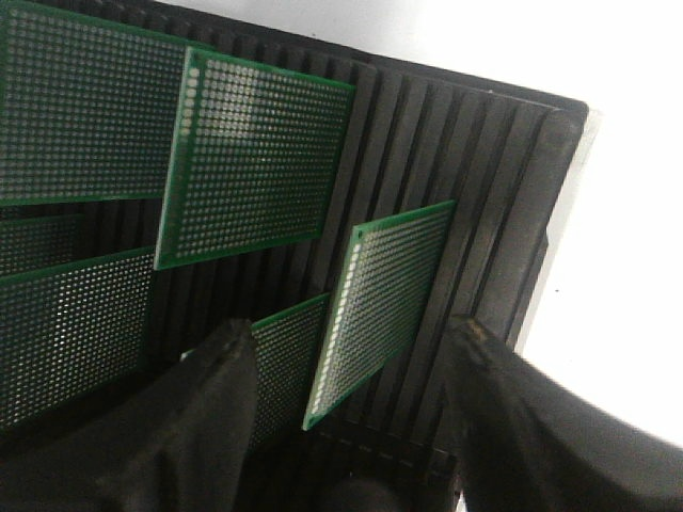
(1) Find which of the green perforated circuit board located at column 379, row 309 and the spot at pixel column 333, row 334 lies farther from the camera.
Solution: the green perforated circuit board located at column 379, row 309
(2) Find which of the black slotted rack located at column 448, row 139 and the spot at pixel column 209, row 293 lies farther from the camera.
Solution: the spot at pixel column 209, row 293
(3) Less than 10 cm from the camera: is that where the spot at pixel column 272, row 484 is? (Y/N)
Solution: N
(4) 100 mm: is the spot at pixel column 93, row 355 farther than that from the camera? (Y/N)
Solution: Y
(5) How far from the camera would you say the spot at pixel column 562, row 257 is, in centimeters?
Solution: 22 cm
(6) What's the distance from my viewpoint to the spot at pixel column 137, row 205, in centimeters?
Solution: 22 cm
